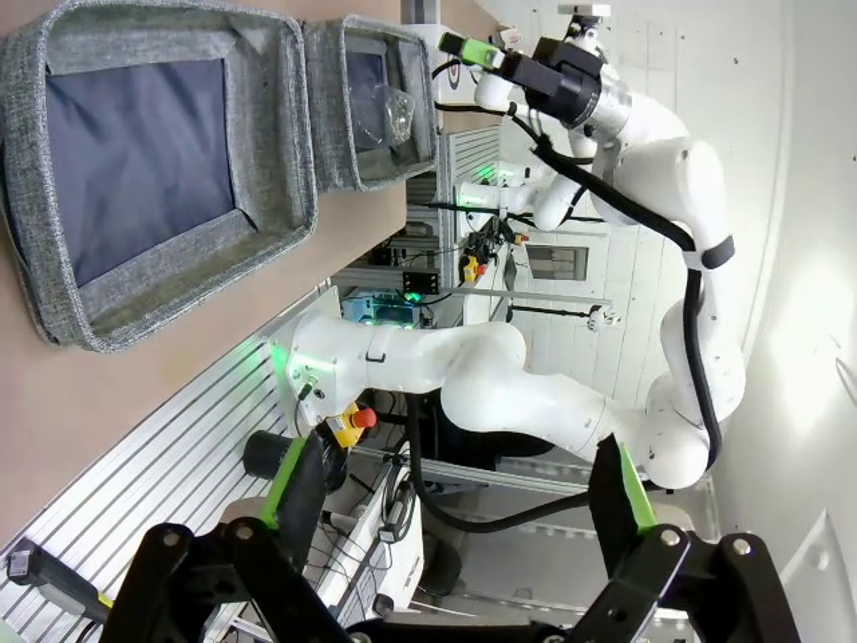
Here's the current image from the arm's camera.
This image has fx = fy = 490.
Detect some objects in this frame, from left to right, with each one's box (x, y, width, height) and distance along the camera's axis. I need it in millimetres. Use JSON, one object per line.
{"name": "gray fabric storage bin", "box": [0, 0, 317, 352], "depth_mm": 405}
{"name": "black cylindrical object", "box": [242, 431, 50, 49], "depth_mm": 745}
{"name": "gray fabric storage bin", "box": [304, 15, 134, 178], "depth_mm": 536}
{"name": "clear plastic bag", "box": [351, 84, 64, 66], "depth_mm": 736}

